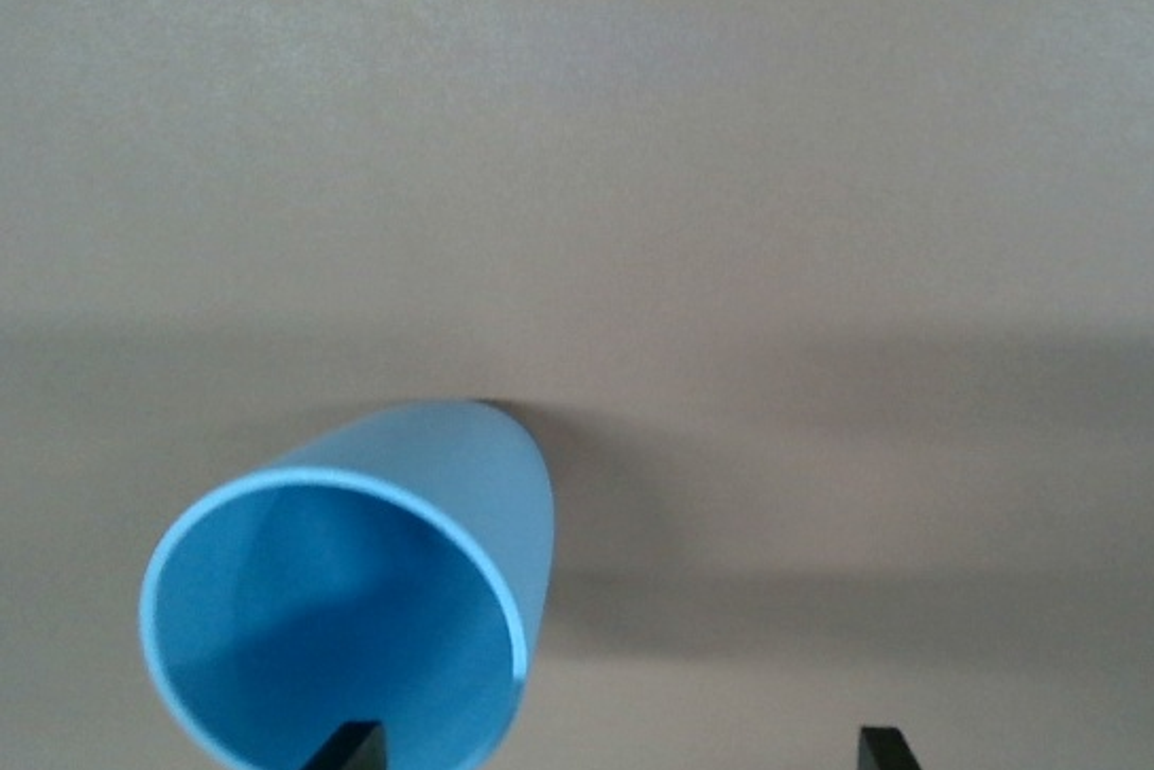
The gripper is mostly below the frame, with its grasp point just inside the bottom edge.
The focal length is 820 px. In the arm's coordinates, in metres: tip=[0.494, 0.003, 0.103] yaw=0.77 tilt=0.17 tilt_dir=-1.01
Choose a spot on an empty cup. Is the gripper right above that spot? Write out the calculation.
Empty cup: pixel (361, 597)
Spot straight below the gripper: (659, 539)
Offset right in the image ≈ -0.085 m
Offset up in the image ≈ -0.004 m
Image right, in the arm's axes = (cos(yaw), sin(yaw)) = (cos(0.77), sin(0.77)) = (0.718, 0.696)
Image up, in the arm's axes = (-sin(yaw), cos(yaw)) = (-0.696, 0.718)
Move = offset right * image right + offset up * image up = -0.085 * (0.718, 0.696) + (-0.004) * (-0.696, 0.718) = (-0.058, -0.062) m
Target = tip + move = (0.494, 0.003) + (-0.058, -0.062) = (0.436, -0.059) m
Length of the move = sqrt((-0.058)^2 + (-0.062)^2) = 0.085 m
Lined up (within 0.02 m)? 0.085 >= 0.02, so no
